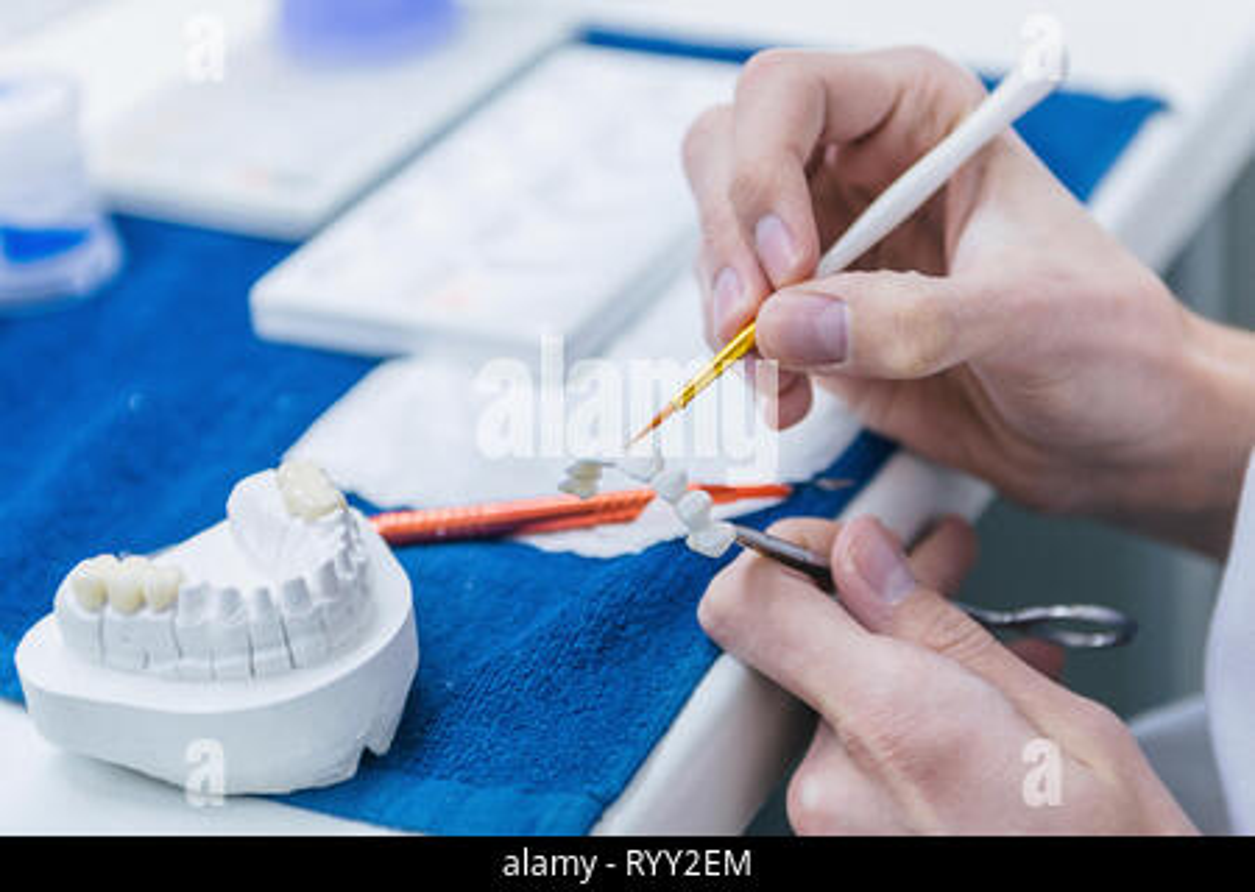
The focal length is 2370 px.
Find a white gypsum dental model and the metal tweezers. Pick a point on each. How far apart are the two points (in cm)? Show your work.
White gypsum dental model: pixel (232, 645), depth: about 42.3 cm
Metal tweezers: pixel (994, 620), depth: about 49.6 cm
Gap in the image plane: about 14.7 cm
Depth gap = 49.6 - 42.3 = 7.3 cm
Total distance = sqrt(gap in the image plane^2 + depth gap^2) = sqrt(14.7^2 + 7.3^2) = 16.4 cm
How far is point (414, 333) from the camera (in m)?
0.56
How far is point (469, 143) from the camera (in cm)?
63.8
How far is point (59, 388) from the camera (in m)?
0.55
